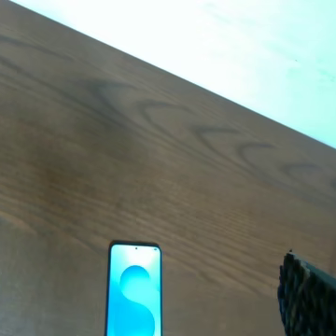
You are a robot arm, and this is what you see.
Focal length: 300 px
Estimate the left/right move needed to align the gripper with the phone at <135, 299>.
0.4cm to the left
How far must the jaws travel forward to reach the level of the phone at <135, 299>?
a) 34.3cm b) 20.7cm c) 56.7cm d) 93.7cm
b
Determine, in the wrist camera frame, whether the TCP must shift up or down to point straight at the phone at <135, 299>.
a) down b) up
a
